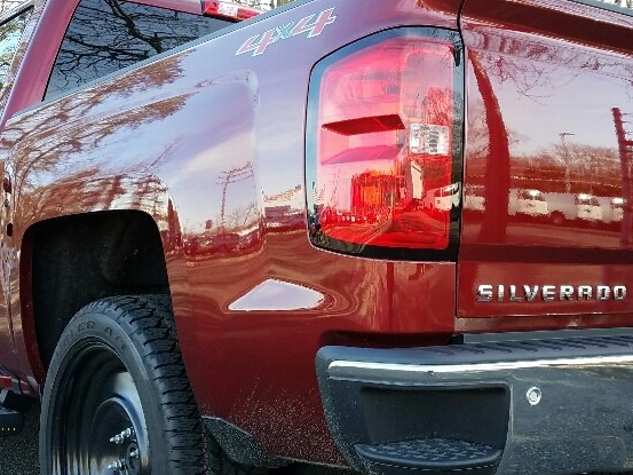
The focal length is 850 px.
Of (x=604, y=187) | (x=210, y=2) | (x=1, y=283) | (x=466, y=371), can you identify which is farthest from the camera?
(x=210, y=2)

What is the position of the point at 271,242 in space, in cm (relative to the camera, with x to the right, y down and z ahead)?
(-10, 1, 189)

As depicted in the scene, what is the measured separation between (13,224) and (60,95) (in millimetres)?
466

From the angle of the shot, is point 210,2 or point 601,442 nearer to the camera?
point 601,442

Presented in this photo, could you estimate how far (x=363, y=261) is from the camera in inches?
67.5

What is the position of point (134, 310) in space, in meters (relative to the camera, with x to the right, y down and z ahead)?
(-0.50, 0.20, 2.36)

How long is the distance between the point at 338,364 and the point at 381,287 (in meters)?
0.18

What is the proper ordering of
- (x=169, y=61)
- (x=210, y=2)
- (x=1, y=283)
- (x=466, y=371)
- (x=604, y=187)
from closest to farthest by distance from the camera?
(x=466, y=371), (x=604, y=187), (x=169, y=61), (x=1, y=283), (x=210, y=2)

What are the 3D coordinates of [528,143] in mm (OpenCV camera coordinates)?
(460, -203, 1844)

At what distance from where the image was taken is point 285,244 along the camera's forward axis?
1857 mm

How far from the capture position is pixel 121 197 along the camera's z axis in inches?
94.0

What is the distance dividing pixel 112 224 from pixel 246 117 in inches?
34.5

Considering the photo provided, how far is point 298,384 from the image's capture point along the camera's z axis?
183cm

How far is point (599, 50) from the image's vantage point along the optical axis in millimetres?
2035

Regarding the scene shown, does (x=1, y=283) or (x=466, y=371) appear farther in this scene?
(x=1, y=283)

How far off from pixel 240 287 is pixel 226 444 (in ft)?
1.31

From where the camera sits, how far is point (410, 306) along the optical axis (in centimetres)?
170

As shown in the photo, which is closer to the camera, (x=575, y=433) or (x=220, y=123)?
(x=575, y=433)

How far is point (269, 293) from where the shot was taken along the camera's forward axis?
6.19 feet

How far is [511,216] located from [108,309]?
1.20 meters

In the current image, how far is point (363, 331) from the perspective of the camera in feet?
5.61

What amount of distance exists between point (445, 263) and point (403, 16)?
1.71ft

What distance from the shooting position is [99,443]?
2609 mm
